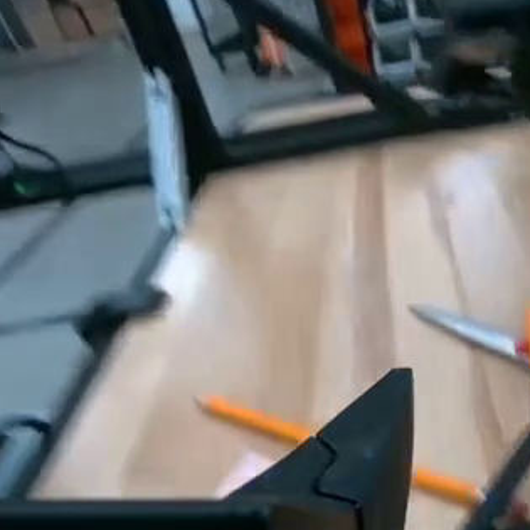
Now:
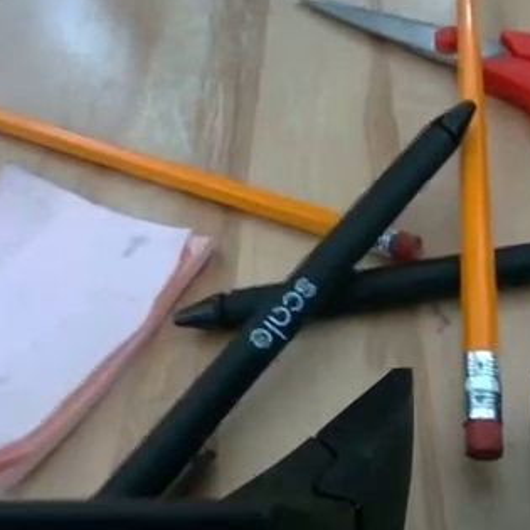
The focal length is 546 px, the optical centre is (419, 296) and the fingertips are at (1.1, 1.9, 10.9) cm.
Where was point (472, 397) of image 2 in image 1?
out of view
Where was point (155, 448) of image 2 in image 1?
out of view
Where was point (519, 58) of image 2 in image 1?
out of view
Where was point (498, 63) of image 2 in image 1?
out of view
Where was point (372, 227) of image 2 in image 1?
[500, 502]
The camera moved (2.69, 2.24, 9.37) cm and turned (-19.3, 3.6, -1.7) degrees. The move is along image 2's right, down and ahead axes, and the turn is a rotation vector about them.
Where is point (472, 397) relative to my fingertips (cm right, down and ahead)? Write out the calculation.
Match in image 1: out of view, so can't triangulate
Depth by eye: about 10.2 cm
Right of the camera = (x - centre x) * depth / focal length = (472 - 419) * 10.2 / 546 = 1.0 cm
Down from the camera = (y - centre y) * depth / focal length = (397 - 296) * 10.2 / 546 = 1.9 cm
From the fingertips = (right, down, depth) - fingertips = (1.0, 1.9, 10.2) - (1.1, 1.9, 10.9) = (-0.1, 0.0, -0.7) cm
Between the fingers? yes
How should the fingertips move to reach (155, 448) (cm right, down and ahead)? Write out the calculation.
Match in image 1: out of view, so can't triangulate
Depth by eye: about 10.9 cm
Right of the camera = (x - centre x) * depth / focal length = (155 - 419) * 10.9 / 546 = -5.3 cm
Down from the camera = (y - centre y) * depth / focal length = (448 - 296) * 10.9 / 546 = 3.0 cm
From the fingertips = (right, down, depth) - fingertips = (-5.3, 3.0, 10.9) - (1.1, 1.9, 10.9) = (-6.4, 1.1, 0.0) cm
Between the fingers? no
